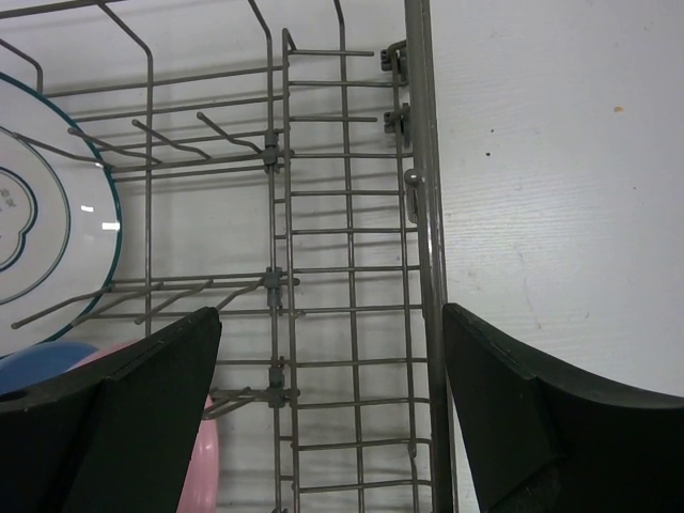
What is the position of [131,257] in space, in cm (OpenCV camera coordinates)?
(-18.8, -0.2, 37.2)

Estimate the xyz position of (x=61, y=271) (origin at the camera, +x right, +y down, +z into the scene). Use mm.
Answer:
(-213, 9, 315)

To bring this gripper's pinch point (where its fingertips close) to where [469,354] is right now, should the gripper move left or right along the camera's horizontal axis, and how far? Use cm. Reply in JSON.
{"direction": "right", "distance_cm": 3.9}

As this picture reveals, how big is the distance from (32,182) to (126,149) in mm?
88

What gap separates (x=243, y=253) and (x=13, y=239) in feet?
0.529

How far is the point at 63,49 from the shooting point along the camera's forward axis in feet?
1.310

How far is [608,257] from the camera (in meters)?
0.321

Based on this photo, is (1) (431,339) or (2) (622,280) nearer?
(1) (431,339)

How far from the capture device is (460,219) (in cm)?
33.8

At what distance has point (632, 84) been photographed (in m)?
0.330

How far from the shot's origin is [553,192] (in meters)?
0.331

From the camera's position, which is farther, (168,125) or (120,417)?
(168,125)

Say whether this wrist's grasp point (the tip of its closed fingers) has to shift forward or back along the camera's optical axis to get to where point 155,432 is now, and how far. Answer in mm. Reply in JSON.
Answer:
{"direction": "back", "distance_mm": 50}

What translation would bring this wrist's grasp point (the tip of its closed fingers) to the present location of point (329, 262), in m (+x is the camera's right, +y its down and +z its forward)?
(-0.007, -0.017, 0.201)

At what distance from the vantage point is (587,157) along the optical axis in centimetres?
32.9

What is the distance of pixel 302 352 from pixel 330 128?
0.620 feet

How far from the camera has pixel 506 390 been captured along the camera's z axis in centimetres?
8.8

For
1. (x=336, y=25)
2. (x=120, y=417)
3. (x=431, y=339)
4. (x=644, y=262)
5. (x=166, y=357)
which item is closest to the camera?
(x=120, y=417)

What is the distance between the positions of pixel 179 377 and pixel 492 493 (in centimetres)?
8.4

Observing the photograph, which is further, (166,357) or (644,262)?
(644,262)

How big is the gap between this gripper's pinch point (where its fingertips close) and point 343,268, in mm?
188

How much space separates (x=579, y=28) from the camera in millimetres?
339

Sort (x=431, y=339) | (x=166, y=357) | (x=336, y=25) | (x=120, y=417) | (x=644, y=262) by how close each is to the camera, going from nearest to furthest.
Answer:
(x=120, y=417) → (x=166, y=357) → (x=431, y=339) → (x=644, y=262) → (x=336, y=25)

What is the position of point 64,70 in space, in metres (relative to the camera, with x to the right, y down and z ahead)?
(-0.266, -0.180, 0.397)

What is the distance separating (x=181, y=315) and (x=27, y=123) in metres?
0.181

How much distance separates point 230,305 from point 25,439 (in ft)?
0.996

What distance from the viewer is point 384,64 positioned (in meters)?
0.353
